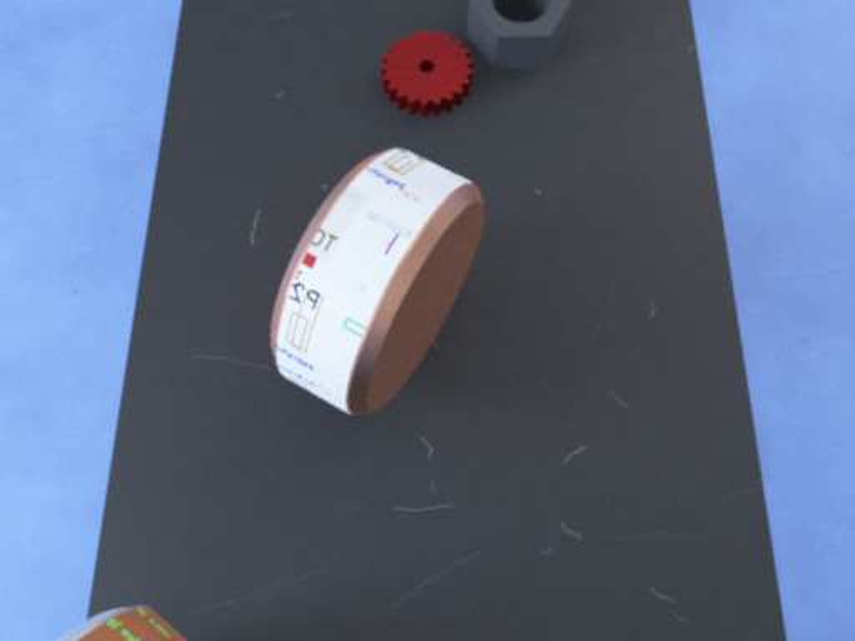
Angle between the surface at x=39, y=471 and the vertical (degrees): 90°
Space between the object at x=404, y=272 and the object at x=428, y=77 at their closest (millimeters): 59 mm
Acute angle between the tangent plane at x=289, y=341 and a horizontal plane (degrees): 61°
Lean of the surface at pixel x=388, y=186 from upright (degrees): 72°
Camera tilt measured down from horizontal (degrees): 68°
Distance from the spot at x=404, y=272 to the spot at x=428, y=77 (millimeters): 146 mm
